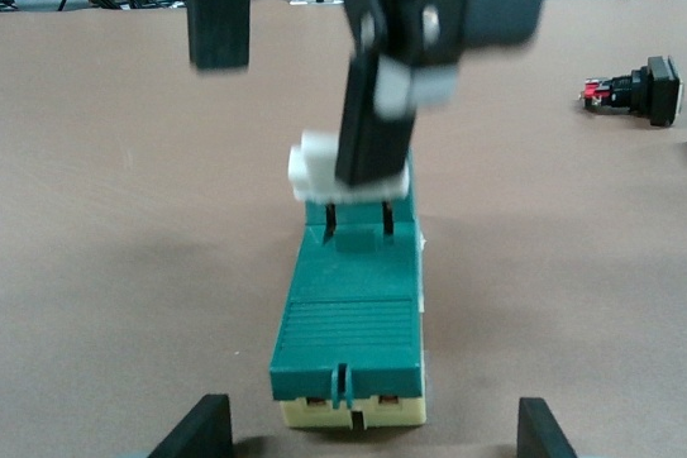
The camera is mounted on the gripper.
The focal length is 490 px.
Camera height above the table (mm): 139
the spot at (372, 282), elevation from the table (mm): 30
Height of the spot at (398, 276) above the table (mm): 30
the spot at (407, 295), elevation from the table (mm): 30
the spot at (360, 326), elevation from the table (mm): 30
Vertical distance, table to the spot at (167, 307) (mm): 0
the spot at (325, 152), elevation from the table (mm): 63
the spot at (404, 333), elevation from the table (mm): 30
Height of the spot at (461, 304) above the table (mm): 0
